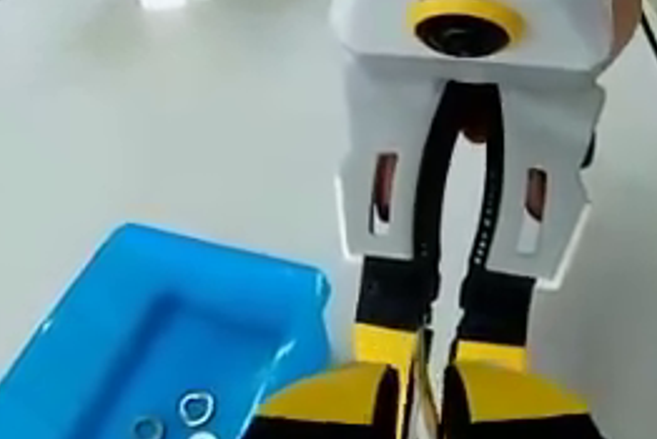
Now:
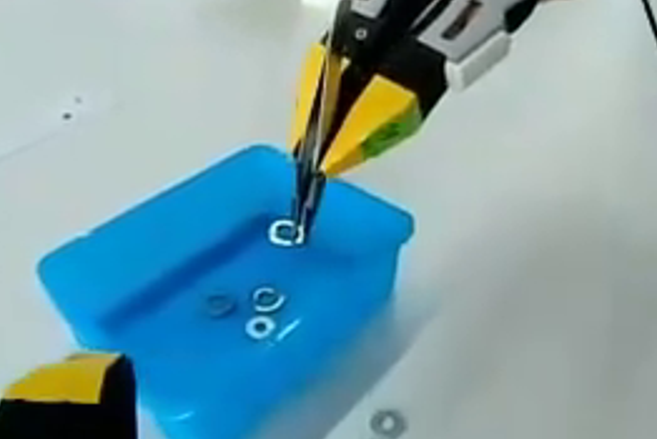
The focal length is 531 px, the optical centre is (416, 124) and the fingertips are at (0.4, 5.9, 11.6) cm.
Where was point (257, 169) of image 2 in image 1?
[136, 255]
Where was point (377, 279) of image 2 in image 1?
[308, 350]
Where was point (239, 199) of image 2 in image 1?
[129, 295]
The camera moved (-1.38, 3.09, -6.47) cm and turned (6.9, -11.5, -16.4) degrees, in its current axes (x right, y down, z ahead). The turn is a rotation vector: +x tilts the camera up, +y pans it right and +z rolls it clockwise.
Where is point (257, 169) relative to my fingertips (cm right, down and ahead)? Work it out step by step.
In image 1: (136, 255)
Lens distortion: significant, but it mostly cancels in the depth
Corrected for the turn = (136, 255) rotated by (-6.9, 11.5, 16.4) degrees = (222, 244)
Parallax in y = 244 − 169 = 75 px
Pixels from centre = 244 − 124 = 120 px
Depth = (focal length × move down − pixels from centre × move ahead) / parallax = (531 × 3.09 − 120 × (-6.47)) / 75 = (1640.79 − (-776.4)) / 75 = 2417.19 / 75 = 32.2 cm
Right of the camera ≈ -10.1 cm
Down from the camera ≈ 2.8 cm
From the fingertips = (right, down, depth) − fingertips = (-10.1, 2.8, 32.2) − (0.4, 5.9, 11.6) = (-10.5, -3.1, 20.6) cm
Between the fingers? no
